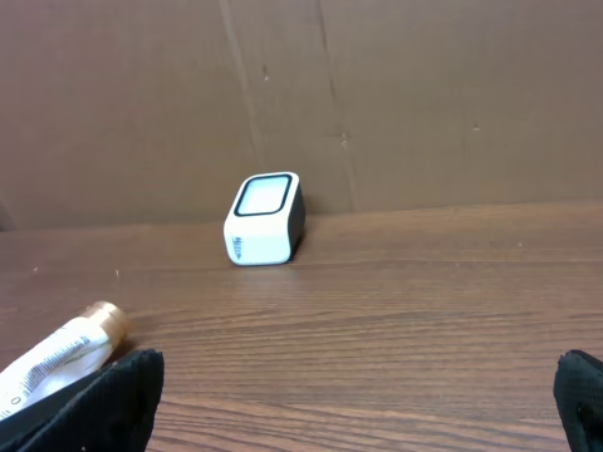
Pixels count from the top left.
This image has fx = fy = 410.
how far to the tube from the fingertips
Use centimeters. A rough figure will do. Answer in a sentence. The fingertips are 38 centimetres from the tube.
